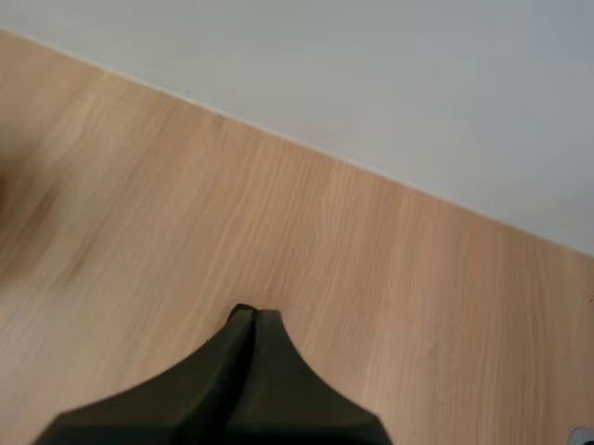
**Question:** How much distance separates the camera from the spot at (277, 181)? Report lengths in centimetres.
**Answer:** Roughly 37.5cm

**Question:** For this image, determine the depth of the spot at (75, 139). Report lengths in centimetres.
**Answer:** Roughly 34.5cm

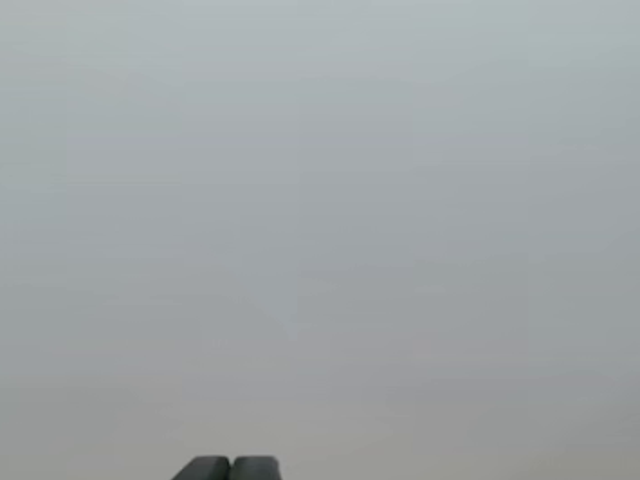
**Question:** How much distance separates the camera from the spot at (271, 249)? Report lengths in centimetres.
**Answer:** Roughly 40.9cm

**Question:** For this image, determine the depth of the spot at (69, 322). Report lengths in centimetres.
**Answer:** Roughly 41.6cm

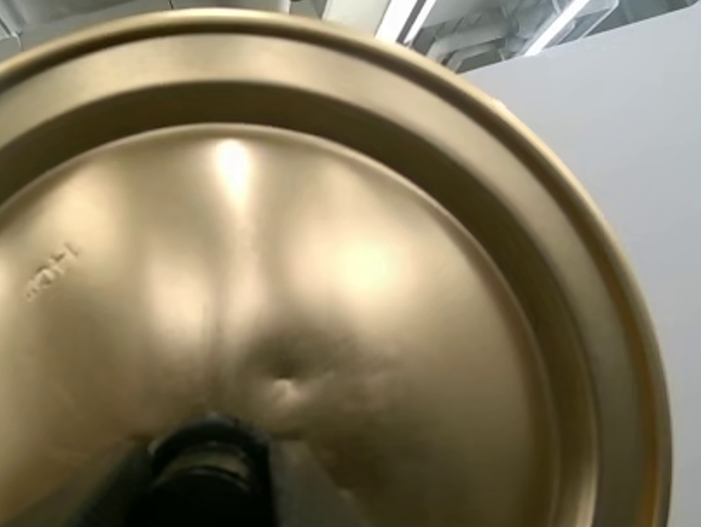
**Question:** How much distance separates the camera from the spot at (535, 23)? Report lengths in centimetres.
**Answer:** Roughly 237.4cm

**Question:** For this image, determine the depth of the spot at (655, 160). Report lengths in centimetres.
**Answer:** Roughly 40.3cm

